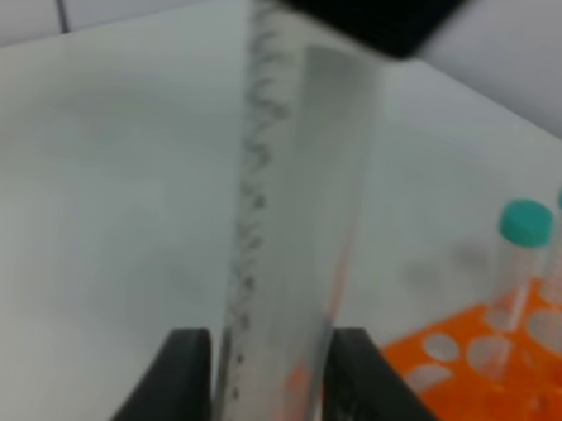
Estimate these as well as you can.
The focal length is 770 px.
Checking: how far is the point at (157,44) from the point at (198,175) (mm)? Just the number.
207
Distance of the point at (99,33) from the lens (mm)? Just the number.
707
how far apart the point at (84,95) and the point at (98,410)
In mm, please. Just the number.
312
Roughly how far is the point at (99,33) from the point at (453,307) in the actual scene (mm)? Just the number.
430
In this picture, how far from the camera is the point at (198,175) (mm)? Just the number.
542
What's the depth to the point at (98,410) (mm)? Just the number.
383
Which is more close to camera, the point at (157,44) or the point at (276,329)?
point at (276,329)
